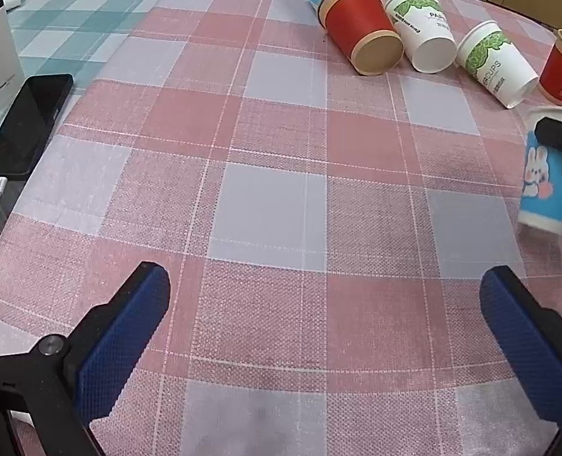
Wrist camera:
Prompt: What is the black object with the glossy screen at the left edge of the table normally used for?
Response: Making calls and using apps

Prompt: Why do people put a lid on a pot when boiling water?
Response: A lid keeps the heat in, so the water boils faster.

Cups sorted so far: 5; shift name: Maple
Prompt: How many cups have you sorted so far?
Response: 5 cups

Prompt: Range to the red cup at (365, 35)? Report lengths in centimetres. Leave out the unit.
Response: 30.7

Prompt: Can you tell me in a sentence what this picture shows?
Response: It shows a table with a checked cloth, with several items around its edges and my gripper's two fingers in the foreground.

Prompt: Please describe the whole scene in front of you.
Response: I'm looking down at a table covered with a pink and white checked cloth, with a teal checked area at the upper left. Several paper cups lie near the top right, and a dark phone is at the left. My two gripper fingers with blue pads reach in from the lower corners, with nothing between them.

